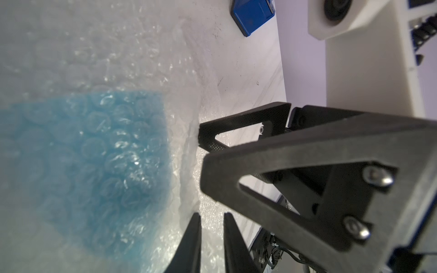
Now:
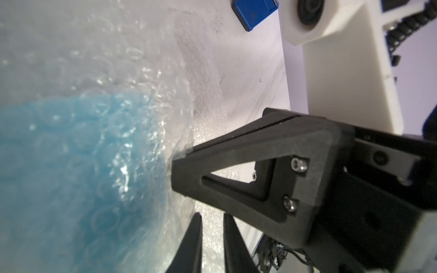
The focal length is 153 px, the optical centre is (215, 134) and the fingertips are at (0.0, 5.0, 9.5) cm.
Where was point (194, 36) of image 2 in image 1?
[193, 41]
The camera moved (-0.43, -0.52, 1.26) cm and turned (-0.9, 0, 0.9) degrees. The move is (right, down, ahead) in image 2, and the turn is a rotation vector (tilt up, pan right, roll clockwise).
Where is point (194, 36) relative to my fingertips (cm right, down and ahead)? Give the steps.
Same point in image 1: (193, 41)
Lens distortion: small
Without the rotation = (193, 41) rotated by (0.9, 0, -0.9) degrees = (191, 38)
Parallax in x = 191 - 194 = -3 px, too small to triangulate
Depth by eye: about 20.8 cm
Right of the camera: about -2.9 cm
Down from the camera: about -12.4 cm
From the fingertips = (right, down, depth) - fingertips = (-2.9, -12.4, 20.8) - (0.0, 5.0, 9.5) = (-2.9, -17.4, 11.3) cm
Would the fingertips close on that exact spot? no
